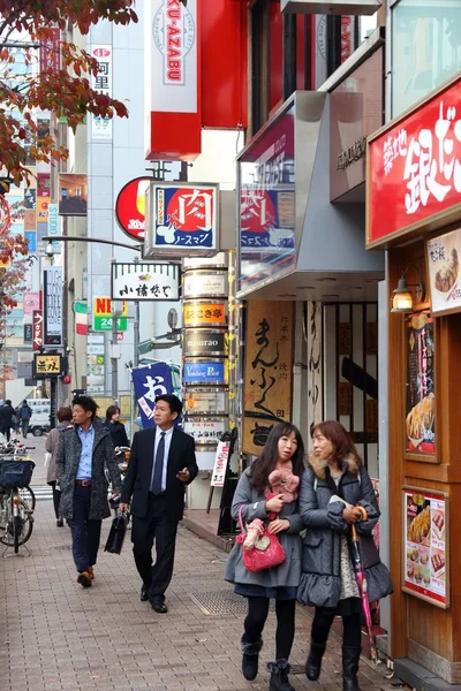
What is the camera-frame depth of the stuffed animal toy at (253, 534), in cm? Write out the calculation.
Edge pixels: (257, 518), (251, 549)
Physical size across the view ~ 19.9 cm
Size in the image = sqrt((257 - 251)**2 + (549 - 518)**2) = 32 px
Focal length ~ 1100 px
Depth = focal length * physical size / size in the image = 1100 * 19.9 / 32 = 684.1 cm
